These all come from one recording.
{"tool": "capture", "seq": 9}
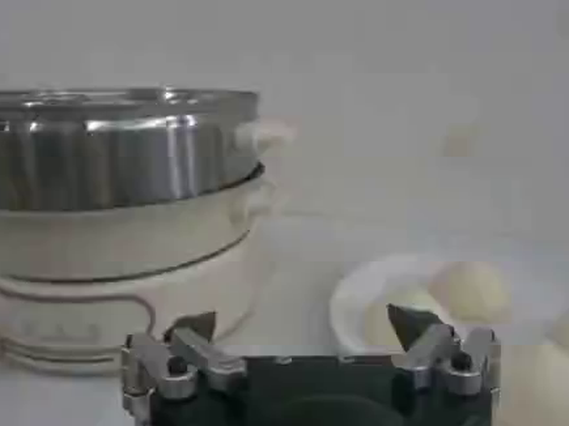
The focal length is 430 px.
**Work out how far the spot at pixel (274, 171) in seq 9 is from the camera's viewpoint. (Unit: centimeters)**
77.6 cm.

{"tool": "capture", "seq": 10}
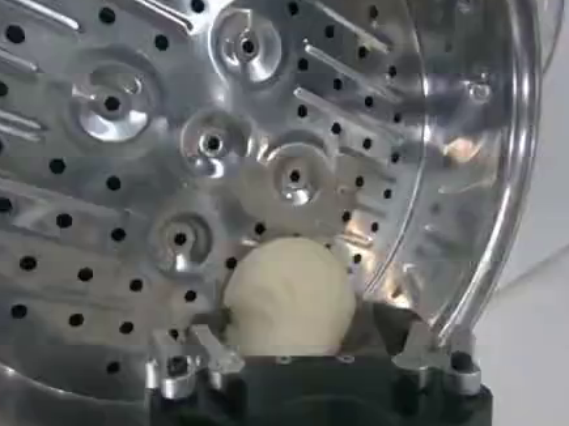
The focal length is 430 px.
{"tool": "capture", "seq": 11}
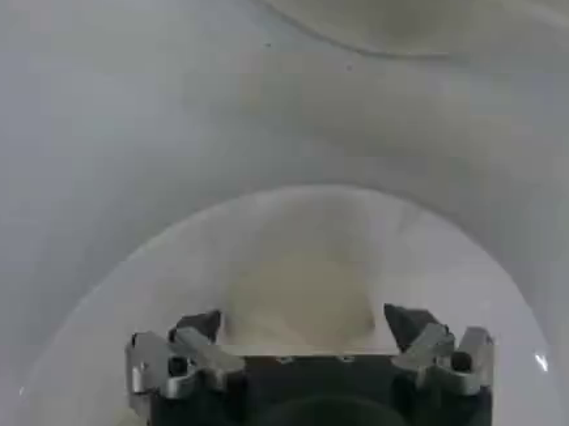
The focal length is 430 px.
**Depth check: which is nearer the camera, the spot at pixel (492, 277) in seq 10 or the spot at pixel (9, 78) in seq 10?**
The spot at pixel (9, 78) in seq 10.

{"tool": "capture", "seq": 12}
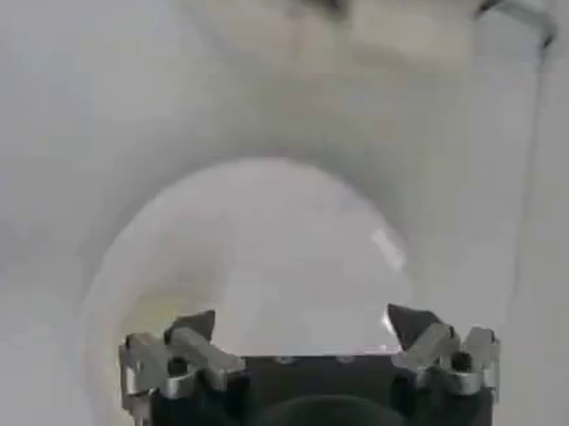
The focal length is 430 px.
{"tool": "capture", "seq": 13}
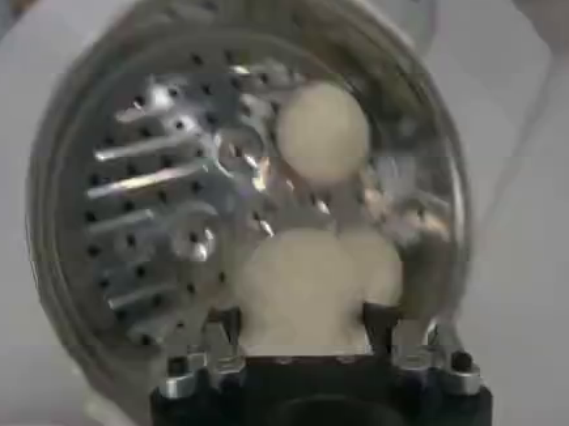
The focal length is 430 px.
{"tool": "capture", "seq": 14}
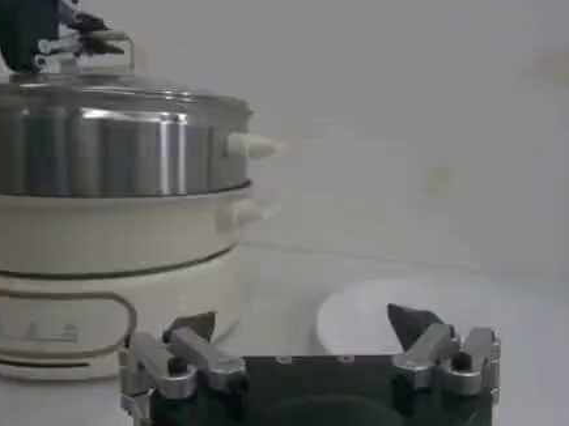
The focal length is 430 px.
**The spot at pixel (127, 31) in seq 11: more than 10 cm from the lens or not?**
Yes.

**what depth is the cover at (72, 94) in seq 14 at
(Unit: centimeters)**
29.3 cm.

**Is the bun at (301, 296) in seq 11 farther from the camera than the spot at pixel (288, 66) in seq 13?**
No.

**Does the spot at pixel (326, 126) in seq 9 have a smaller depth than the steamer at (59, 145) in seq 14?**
No.

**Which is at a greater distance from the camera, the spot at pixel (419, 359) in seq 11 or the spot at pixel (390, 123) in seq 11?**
The spot at pixel (390, 123) in seq 11.

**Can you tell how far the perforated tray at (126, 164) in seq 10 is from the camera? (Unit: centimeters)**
20.4 cm.

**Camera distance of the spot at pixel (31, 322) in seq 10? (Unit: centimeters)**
19.9 cm.

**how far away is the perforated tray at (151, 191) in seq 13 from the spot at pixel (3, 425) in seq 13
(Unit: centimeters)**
27.4 cm.

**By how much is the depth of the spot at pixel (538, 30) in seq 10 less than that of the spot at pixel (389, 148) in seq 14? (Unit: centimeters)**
49.9 cm.

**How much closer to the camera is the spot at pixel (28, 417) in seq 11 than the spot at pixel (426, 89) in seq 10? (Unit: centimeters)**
6.7 cm.

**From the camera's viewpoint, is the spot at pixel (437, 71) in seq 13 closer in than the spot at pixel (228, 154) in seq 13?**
No.

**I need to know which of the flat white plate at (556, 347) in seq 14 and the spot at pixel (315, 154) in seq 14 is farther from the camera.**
The spot at pixel (315, 154) in seq 14.

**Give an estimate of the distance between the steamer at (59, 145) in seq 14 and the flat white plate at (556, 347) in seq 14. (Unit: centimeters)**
48.4 cm.

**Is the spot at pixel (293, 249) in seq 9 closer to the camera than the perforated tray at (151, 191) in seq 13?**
No.

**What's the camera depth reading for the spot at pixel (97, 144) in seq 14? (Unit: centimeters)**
30.0 cm.

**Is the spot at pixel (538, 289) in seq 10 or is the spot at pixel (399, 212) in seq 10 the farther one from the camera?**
The spot at pixel (538, 289) in seq 10.

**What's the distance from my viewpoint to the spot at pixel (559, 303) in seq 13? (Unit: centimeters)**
47.4 cm.

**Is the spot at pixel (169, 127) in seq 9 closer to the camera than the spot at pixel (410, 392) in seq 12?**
No.

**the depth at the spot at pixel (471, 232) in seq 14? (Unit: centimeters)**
70.2 cm.

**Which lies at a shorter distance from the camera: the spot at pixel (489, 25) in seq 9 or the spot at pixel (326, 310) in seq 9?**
The spot at pixel (326, 310) in seq 9.

